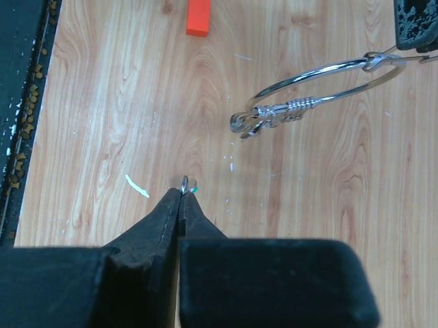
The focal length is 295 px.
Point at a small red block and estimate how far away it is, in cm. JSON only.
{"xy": [199, 17], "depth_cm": 33.3}
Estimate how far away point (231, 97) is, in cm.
34.0
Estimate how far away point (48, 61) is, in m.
0.314
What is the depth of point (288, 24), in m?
0.363
